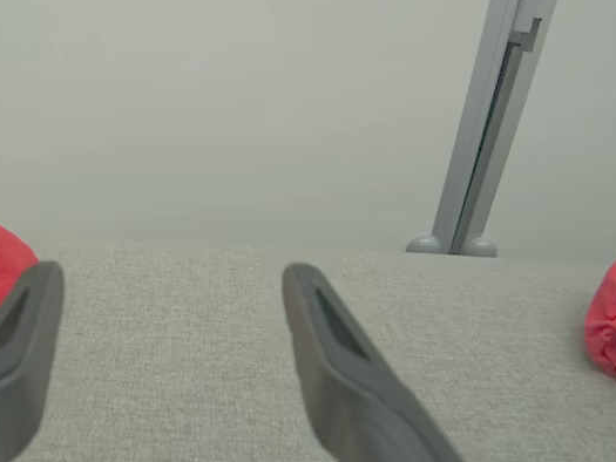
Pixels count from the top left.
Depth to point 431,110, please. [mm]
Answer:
678 mm, roughly.
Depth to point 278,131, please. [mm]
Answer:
664 mm, roughly.
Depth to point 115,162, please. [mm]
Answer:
655 mm, roughly.
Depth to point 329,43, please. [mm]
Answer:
630 mm, roughly.
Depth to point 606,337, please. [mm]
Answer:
315 mm, roughly.
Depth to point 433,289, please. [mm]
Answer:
391 mm, roughly.
